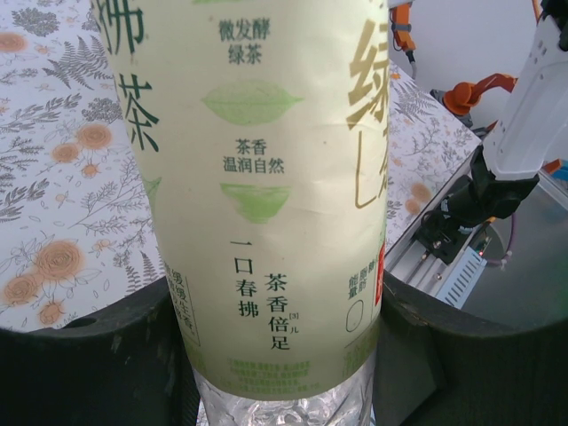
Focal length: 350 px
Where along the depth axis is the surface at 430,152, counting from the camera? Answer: approx. 654 millimetres
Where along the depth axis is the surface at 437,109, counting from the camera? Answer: approx. 729 millimetres
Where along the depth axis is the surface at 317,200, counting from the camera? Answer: approx. 63 millimetres
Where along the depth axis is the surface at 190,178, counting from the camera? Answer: approx. 62 millimetres
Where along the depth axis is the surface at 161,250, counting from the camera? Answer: approx. 78 millimetres
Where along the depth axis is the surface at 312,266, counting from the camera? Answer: approx. 68 millimetres
